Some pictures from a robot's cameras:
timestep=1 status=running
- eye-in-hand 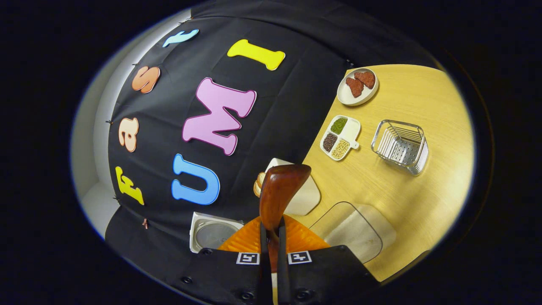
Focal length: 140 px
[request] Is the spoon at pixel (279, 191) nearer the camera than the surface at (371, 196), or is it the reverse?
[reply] The spoon at pixel (279, 191)
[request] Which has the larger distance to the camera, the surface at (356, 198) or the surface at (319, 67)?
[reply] The surface at (319, 67)
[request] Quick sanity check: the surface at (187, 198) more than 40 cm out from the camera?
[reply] Yes
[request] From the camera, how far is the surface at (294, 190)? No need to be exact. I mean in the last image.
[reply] Around 9 cm
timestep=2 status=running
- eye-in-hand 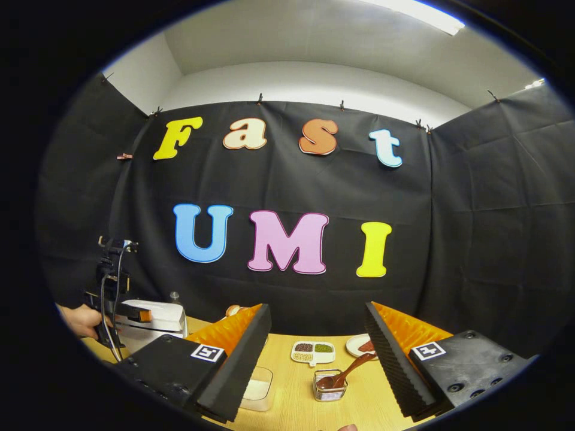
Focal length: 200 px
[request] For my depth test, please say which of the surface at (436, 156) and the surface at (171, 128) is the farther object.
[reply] The surface at (171, 128)
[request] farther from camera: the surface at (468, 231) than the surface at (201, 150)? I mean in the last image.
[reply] No
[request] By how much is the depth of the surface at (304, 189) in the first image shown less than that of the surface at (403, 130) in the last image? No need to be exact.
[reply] 51 cm
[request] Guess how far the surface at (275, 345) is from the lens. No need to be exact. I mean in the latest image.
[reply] Around 60 cm
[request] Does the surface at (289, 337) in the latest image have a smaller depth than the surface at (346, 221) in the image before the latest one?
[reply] No
